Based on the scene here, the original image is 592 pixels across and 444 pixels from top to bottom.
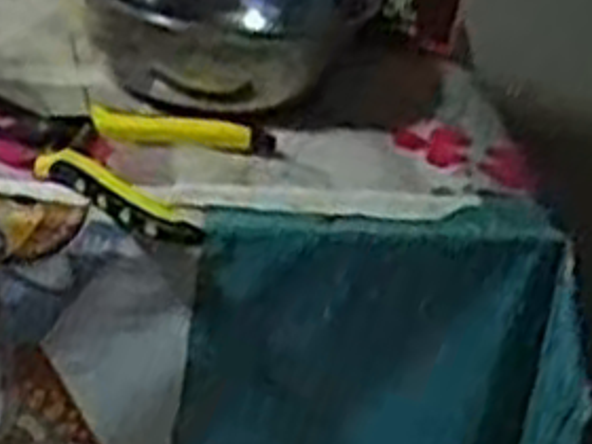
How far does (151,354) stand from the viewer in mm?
788

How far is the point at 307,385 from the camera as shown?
2.762ft

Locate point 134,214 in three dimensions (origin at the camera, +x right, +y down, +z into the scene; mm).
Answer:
(-80, -4, 729)

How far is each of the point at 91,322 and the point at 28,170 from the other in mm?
87

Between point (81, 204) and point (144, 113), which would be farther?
point (144, 113)

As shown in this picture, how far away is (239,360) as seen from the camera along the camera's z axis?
0.821 m

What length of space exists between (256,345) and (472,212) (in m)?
0.139

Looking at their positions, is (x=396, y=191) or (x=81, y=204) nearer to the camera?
(x=81, y=204)

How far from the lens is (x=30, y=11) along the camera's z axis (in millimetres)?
958

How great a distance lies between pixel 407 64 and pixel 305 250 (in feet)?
0.662

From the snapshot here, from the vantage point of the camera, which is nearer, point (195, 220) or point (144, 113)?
point (195, 220)

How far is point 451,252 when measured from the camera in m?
0.805

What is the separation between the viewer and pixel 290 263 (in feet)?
2.549

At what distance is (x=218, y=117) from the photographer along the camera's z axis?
82.4 centimetres

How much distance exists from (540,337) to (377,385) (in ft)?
0.309

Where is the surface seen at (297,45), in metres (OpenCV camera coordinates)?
(0.000, -0.106, 0.890)

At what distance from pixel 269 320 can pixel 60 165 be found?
143 millimetres

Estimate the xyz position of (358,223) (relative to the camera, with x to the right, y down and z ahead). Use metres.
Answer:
(0.033, 0.001, 0.793)

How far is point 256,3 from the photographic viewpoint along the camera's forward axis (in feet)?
2.949

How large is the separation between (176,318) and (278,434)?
0.403 feet

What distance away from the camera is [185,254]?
751 mm
